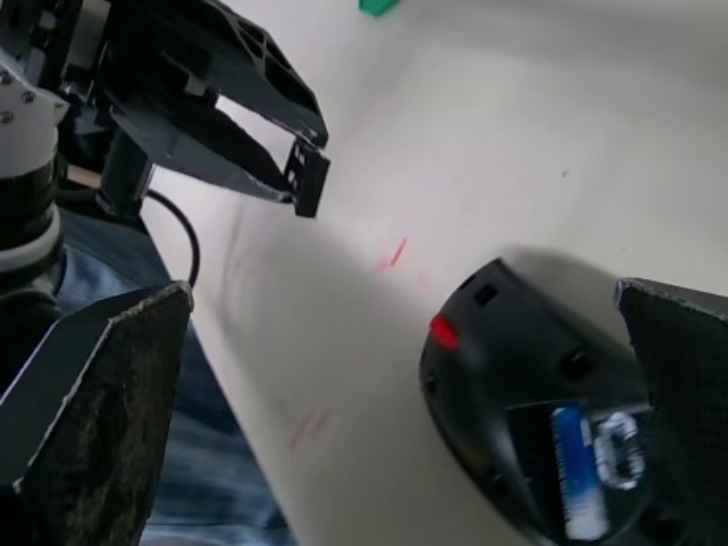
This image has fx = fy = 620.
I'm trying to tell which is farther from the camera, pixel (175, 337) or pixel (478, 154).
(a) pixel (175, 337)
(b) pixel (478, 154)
b
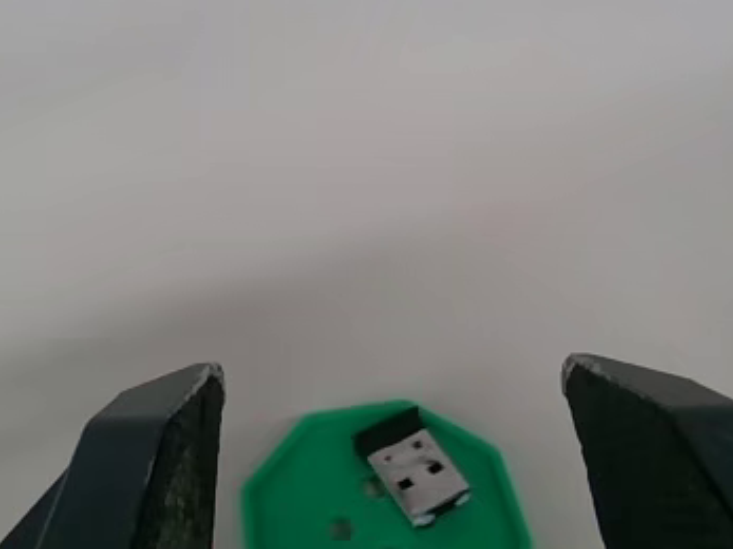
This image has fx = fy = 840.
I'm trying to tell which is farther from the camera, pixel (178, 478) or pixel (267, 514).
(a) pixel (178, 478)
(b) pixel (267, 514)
b
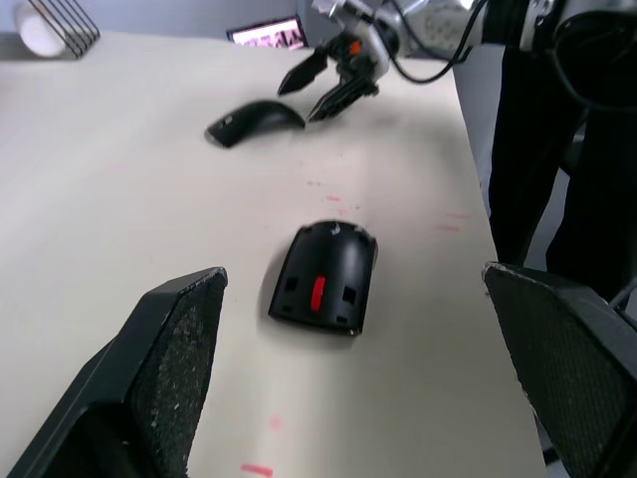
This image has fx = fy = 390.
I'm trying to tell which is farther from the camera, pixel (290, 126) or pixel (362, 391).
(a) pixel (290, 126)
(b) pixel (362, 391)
a
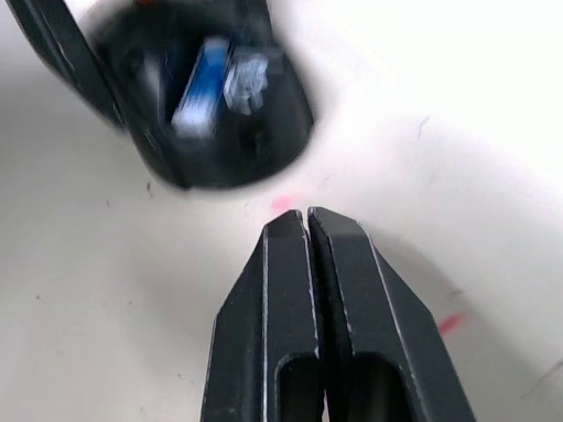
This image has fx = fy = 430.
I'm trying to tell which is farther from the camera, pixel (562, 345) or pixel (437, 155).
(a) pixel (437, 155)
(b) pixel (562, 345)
a
